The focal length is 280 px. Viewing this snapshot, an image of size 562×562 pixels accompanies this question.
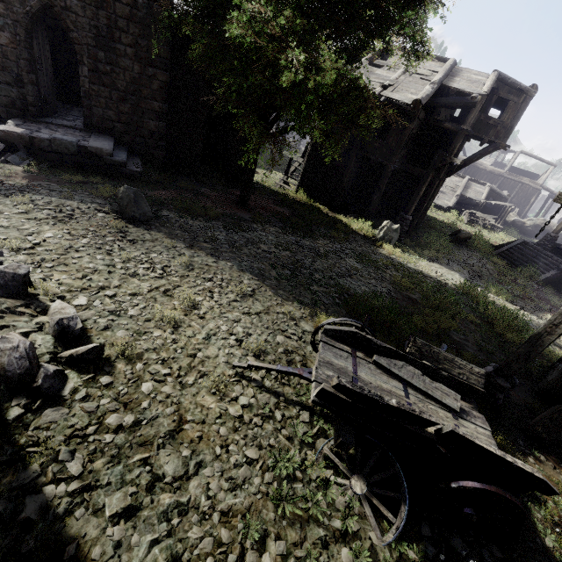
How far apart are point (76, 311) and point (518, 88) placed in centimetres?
2311

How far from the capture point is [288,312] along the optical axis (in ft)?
21.9

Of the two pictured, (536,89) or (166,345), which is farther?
(536,89)

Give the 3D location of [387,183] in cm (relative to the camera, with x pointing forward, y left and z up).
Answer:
(2073, -787, 716)

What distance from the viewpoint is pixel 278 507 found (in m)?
3.20

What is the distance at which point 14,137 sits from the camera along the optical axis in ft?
33.0

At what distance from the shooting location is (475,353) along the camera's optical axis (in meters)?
8.27

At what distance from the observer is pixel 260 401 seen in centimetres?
433

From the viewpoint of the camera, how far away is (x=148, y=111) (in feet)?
42.4

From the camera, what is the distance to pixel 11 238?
596 cm

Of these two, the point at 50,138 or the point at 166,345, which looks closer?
the point at 166,345

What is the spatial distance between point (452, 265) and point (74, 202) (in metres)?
18.0

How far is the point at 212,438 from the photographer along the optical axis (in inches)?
141

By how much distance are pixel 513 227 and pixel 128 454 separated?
43.3 meters

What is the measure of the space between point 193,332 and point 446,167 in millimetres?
18262

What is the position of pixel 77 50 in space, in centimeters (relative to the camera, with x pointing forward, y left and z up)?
(1103, 798, 905)

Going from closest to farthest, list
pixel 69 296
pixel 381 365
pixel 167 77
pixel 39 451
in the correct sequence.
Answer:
1. pixel 39 451
2. pixel 381 365
3. pixel 69 296
4. pixel 167 77

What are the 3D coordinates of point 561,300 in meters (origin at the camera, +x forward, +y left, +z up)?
(16.59, -16.57, -1.17)

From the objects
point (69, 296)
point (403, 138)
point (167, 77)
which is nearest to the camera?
point (69, 296)

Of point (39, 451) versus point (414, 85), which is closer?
point (39, 451)

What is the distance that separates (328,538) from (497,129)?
22150 millimetres

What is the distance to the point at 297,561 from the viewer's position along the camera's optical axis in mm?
2842

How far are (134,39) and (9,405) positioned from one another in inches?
557
